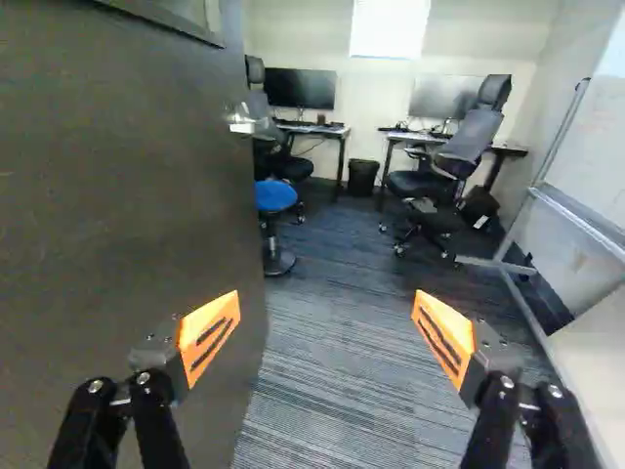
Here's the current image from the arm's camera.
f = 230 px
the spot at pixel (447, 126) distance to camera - 246.0 cm
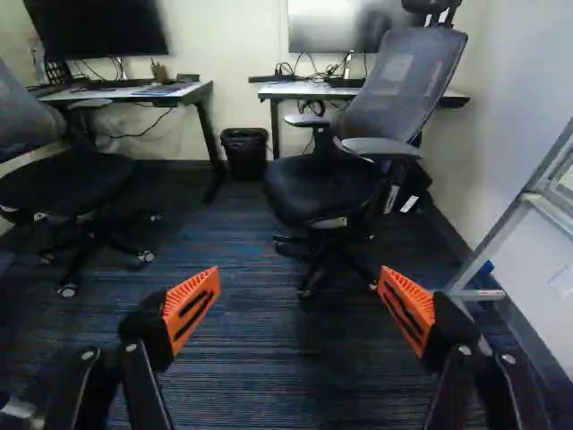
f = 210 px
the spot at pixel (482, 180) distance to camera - 115.3 cm
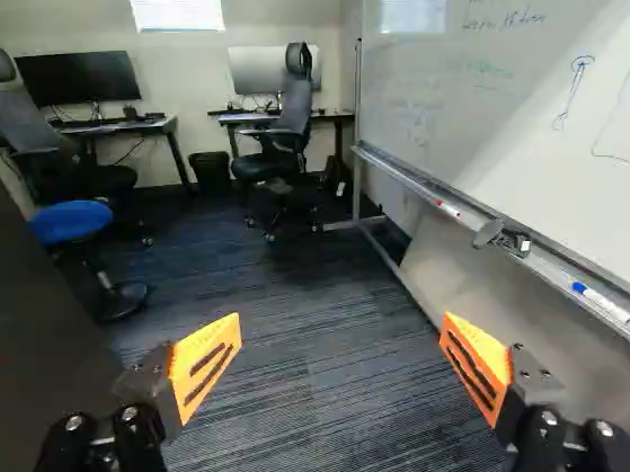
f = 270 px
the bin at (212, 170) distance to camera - 290.7 cm
